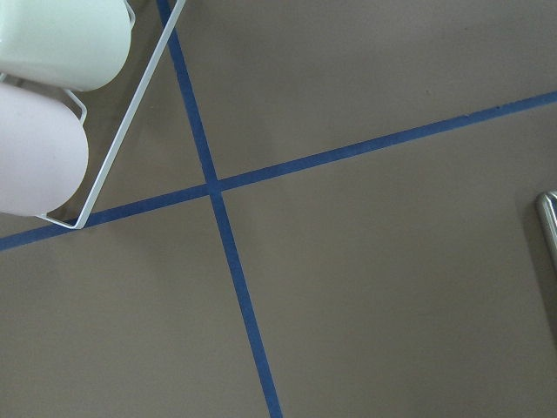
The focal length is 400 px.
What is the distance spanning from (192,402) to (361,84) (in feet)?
0.99

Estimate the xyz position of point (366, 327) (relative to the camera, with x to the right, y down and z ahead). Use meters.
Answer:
(0.074, 0.098, 0.340)

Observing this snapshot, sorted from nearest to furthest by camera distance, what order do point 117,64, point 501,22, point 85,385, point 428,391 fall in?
point 117,64 < point 85,385 < point 428,391 < point 501,22

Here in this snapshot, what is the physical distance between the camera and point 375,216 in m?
0.35

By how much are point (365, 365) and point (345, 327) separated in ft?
0.11

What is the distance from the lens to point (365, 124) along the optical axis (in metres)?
0.35

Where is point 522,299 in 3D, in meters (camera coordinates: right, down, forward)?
(0.213, 0.077, 0.353)

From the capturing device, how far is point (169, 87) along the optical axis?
340 mm

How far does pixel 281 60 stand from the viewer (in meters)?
0.35

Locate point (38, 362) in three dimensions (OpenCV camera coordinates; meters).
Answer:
(-0.189, 0.119, 0.316)

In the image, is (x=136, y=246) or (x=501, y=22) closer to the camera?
(x=136, y=246)

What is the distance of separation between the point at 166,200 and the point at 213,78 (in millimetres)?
111

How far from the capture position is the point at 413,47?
1.185 feet

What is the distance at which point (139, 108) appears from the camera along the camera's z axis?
0.34m

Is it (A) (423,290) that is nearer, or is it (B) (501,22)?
(A) (423,290)

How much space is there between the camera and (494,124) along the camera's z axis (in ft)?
1.19

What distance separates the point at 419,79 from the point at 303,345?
0.827 feet

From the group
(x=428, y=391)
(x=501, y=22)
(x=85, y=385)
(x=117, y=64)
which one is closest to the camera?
(x=117, y=64)

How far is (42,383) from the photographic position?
1.035 feet

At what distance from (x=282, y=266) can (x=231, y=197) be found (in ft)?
0.24

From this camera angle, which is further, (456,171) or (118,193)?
(456,171)

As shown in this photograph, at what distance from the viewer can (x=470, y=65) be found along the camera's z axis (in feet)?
1.20

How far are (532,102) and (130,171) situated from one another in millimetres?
361
